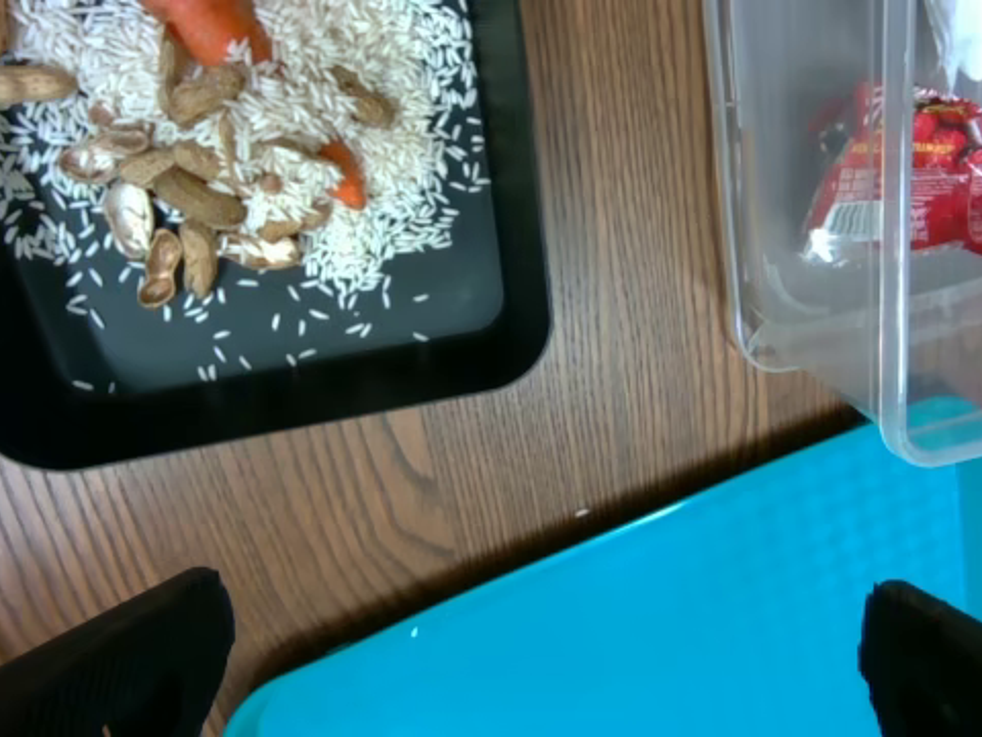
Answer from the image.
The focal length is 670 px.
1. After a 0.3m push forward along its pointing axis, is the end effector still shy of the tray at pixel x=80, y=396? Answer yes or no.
No.
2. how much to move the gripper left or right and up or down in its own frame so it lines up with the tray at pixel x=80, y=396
Left: 17.3cm, down: 4.4cm.
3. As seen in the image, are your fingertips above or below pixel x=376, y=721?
Above.
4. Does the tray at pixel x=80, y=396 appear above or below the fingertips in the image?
Above.
